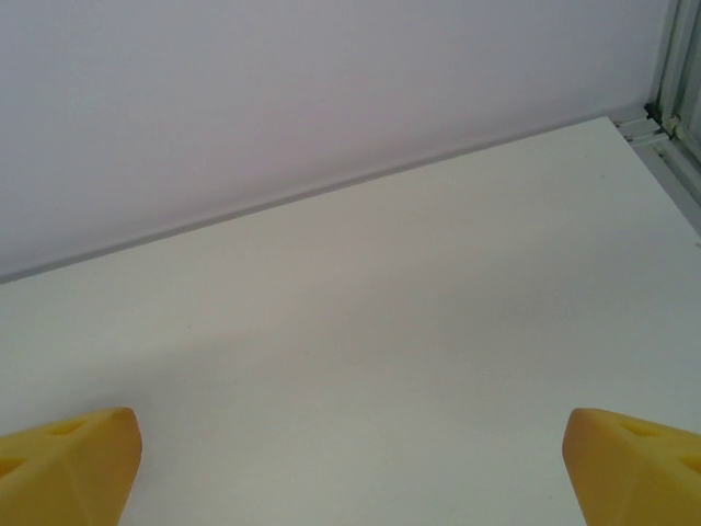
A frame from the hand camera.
The extra depth of the surface at (421,320) over the surface at (595,496) is 0.308 m.
The extra depth of the surface at (133,135) over the surface at (433,21) is 0.101 m.
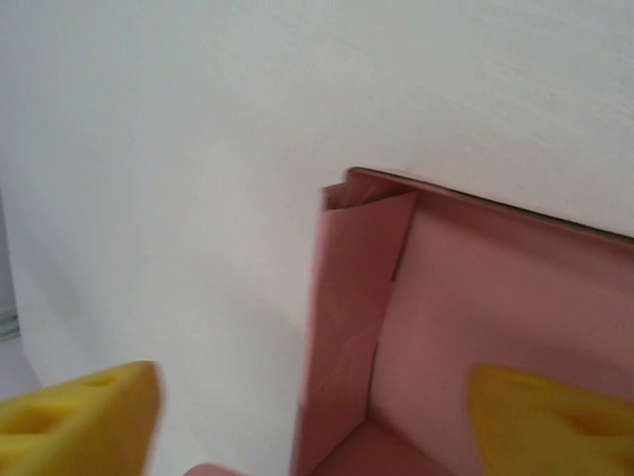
The extra depth of the surface at (533,220) over the surface at (492,378) is 0.021 m.
